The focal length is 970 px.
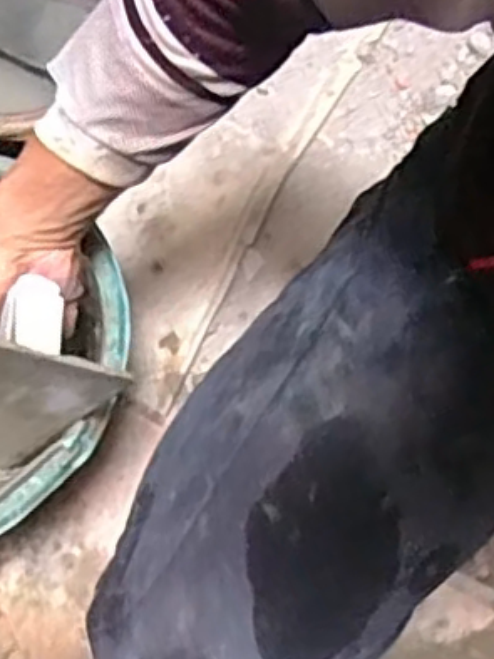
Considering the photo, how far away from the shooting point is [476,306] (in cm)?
53.9

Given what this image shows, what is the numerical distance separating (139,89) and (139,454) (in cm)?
37.8

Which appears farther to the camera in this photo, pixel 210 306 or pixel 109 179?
pixel 210 306

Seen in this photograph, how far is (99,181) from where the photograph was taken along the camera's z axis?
1.833 ft

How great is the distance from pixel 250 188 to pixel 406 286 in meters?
0.35

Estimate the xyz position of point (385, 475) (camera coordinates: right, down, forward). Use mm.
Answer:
(75, 78, 529)

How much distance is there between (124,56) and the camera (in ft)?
1.66

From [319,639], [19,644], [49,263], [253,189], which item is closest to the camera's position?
[319,639]

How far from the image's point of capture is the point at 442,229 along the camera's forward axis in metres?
0.56

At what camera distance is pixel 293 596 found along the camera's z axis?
517mm

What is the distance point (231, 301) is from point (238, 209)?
0.09 m

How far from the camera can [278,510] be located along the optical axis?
0.52 metres

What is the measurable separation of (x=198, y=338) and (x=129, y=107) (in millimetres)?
352

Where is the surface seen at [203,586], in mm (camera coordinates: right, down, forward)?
(-23, 134, 517)

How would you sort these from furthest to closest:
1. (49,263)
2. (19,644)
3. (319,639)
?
(19,644) > (49,263) > (319,639)

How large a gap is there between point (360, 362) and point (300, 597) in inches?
5.12

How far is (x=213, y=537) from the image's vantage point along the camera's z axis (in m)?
0.52

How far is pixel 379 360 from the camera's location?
1.768ft

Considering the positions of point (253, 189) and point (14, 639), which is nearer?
point (14, 639)

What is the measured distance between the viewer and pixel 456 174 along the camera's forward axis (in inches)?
22.47

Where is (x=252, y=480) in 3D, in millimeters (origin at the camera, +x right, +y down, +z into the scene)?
(3, 81, 525)

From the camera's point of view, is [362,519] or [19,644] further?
[19,644]

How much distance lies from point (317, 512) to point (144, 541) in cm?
10.0
